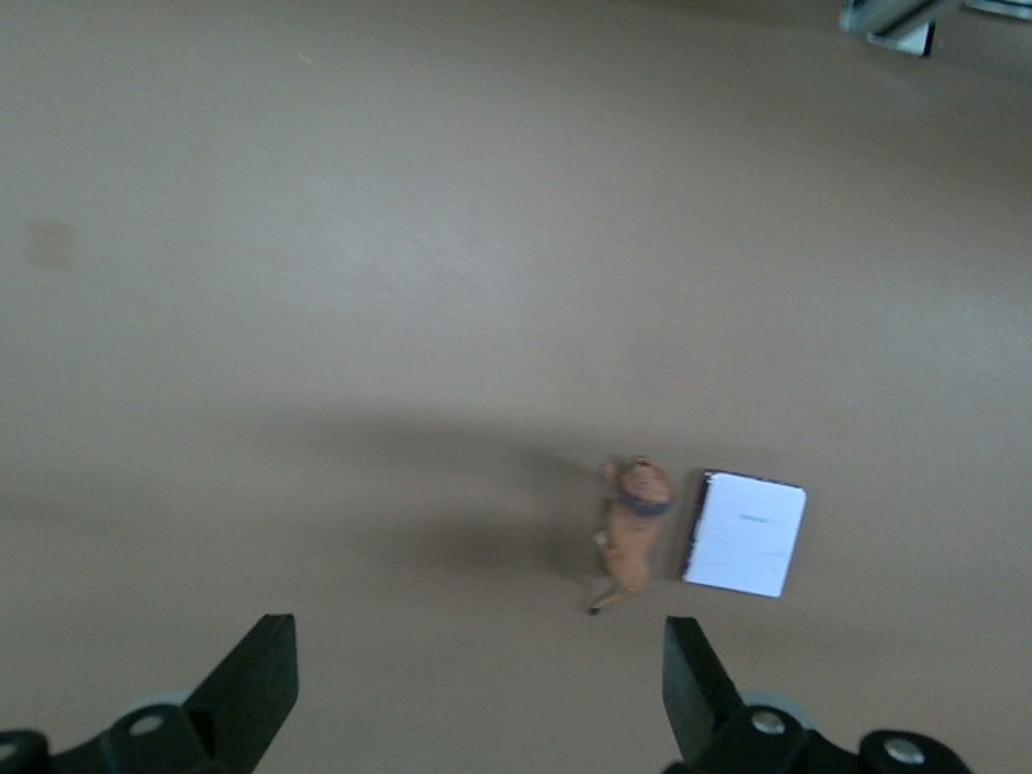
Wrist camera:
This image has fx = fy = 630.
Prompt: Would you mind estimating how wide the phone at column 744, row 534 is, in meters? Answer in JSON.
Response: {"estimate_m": 0.083}

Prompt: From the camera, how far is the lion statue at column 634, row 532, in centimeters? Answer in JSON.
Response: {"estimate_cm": 41.1}

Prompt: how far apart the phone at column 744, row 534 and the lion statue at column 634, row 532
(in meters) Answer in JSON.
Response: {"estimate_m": 0.104}

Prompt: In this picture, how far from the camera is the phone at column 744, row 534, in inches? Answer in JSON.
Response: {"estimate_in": 18.1}

